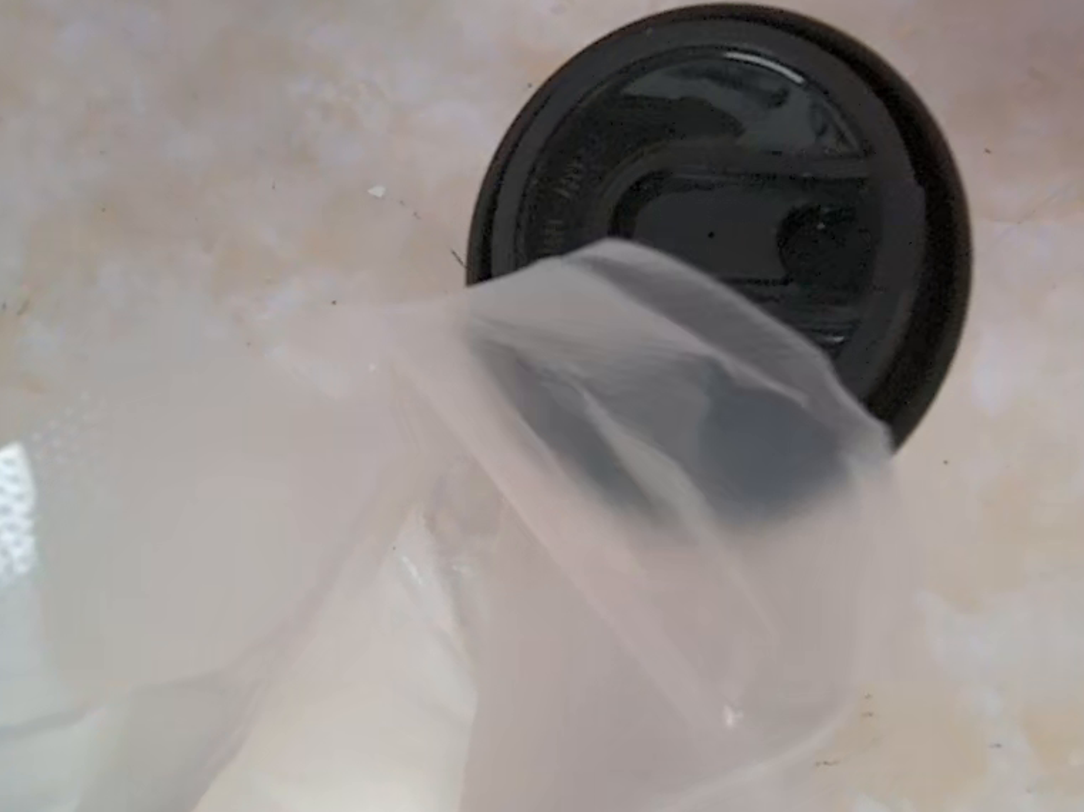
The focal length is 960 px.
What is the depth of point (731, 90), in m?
0.162
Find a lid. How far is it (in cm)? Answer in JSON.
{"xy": [727, 137], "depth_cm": 16.0}
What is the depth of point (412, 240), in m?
0.376
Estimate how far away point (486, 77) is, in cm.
37.9
